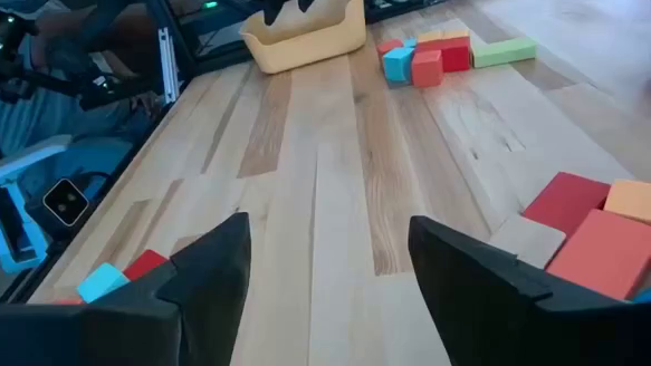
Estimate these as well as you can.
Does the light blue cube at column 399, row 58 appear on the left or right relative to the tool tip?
Right

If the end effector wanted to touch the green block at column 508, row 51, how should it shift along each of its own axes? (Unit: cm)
Right by 22.3 centimetres, up by 3.6 centimetres, forward by 32.5 centimetres

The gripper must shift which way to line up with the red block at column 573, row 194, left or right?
Right

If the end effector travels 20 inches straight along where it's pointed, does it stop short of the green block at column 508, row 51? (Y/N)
N

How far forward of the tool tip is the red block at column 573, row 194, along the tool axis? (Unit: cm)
Around 10.9 centimetres

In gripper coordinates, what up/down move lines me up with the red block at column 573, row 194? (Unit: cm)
Down by 3.9 centimetres

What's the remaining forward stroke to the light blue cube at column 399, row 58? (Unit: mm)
Around 358 millimetres

